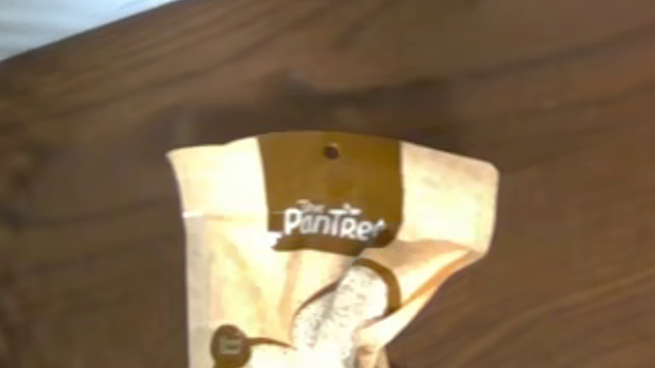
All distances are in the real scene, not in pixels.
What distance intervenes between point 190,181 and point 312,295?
0.085m

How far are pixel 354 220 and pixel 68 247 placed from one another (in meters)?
0.160

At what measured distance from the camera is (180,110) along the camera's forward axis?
37.3 centimetres

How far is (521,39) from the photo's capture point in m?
0.374

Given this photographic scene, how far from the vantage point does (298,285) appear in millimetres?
322

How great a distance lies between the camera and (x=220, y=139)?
367 millimetres

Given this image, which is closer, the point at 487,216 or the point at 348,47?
the point at 487,216

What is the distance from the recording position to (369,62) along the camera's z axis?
0.375 meters

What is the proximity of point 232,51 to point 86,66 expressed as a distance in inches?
3.45

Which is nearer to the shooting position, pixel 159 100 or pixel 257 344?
pixel 257 344

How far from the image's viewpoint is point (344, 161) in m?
0.322

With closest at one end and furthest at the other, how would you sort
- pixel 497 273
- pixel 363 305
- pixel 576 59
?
pixel 363 305
pixel 497 273
pixel 576 59

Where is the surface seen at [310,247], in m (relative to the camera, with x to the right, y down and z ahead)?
(-0.009, 0.031, 0.323)

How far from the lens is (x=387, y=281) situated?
31.2 cm

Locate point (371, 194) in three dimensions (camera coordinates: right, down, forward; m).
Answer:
(0.020, 0.005, 0.320)

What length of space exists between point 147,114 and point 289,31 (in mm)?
94

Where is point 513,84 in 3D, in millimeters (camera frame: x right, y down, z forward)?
(99, -53, 367)

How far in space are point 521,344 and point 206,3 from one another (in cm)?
25.8

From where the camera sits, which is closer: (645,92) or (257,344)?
(257,344)

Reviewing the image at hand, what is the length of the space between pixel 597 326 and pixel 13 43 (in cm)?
35.5

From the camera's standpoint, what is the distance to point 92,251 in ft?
1.154

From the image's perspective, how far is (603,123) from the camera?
1.175 feet

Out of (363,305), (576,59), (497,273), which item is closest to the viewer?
(363,305)
